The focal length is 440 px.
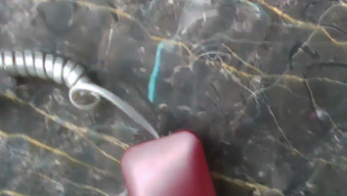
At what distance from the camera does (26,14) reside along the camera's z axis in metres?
0.252

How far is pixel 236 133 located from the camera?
0.833 ft

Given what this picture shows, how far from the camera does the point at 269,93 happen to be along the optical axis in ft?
0.808

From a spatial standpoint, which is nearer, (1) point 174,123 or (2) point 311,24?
(2) point 311,24

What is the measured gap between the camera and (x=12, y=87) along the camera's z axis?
0.845 feet

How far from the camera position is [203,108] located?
0.828ft

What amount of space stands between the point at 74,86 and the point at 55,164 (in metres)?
0.059

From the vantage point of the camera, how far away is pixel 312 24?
235 mm

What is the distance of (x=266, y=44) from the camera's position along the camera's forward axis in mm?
240

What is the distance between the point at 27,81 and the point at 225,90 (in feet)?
0.364

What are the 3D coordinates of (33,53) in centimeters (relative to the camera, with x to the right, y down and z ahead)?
(-7.4, -2.3, 24.8)

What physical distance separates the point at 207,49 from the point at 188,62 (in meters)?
0.013

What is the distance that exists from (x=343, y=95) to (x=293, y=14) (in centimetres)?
5.4

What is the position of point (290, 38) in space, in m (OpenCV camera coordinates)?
(0.064, -0.032, 0.238)

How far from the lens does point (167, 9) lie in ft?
0.796

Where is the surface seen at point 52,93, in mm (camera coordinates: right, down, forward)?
(-68, -2, 260)

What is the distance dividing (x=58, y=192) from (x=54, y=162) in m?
0.020

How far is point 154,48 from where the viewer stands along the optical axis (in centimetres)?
24.8

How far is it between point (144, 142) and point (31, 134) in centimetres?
7.0

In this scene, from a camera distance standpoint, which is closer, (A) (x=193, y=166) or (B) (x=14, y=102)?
(A) (x=193, y=166)

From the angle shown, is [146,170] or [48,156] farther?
[48,156]
